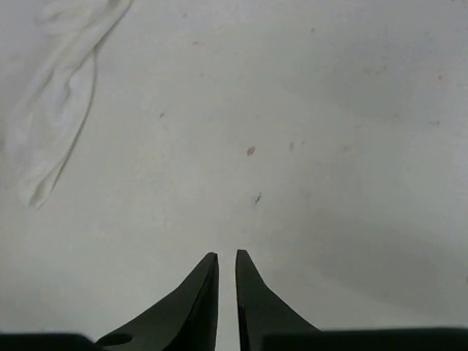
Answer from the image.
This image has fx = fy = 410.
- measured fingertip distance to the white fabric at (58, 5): 27.9 centimeters
